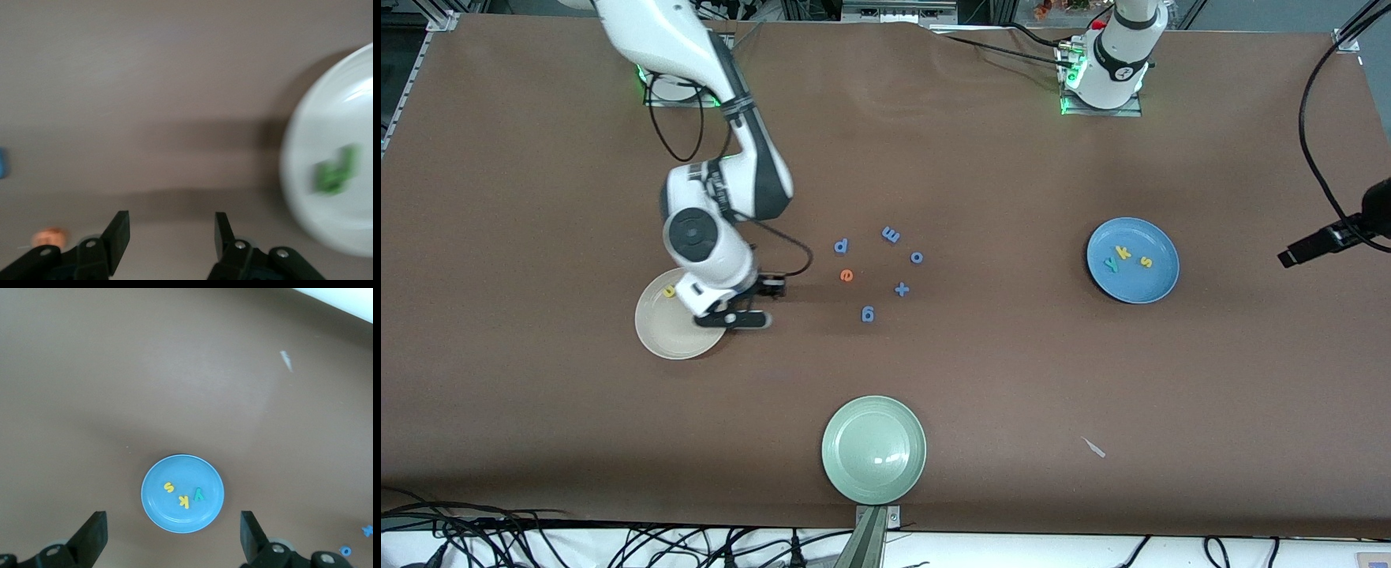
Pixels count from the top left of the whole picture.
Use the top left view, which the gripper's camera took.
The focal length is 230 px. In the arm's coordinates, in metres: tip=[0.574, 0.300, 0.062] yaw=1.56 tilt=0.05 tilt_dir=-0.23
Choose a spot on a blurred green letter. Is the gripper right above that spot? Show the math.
Blurred green letter: pixel (337, 169)
Where the gripper would land: (177, 188)
Error right in the image ≈ 0.156 m
Error up in the image ≈ 0.021 m
Image right, in the arm's axes = (cos(yaw), sin(yaw)) = (cos(1.56), sin(1.56)) = (0.011, 1.000)
Image up, in the arm's axes = (-sin(yaw), cos(yaw)) = (-1.000, 0.011)
Move = error right × image right + error up × image up = 0.156 × (0.011, 1.000) + 0.021 × (-1.000, 0.011) = (-0.019, 0.156) m
Goal = tip + move = (0.574, 0.300) + (-0.019, 0.156) = (0.555, 0.456) m
Length of the move = √((-0.019)² + 0.156²) = 0.157 m
Lined up (within 0.02 m)? 0.157 ≥ 0.02, so no
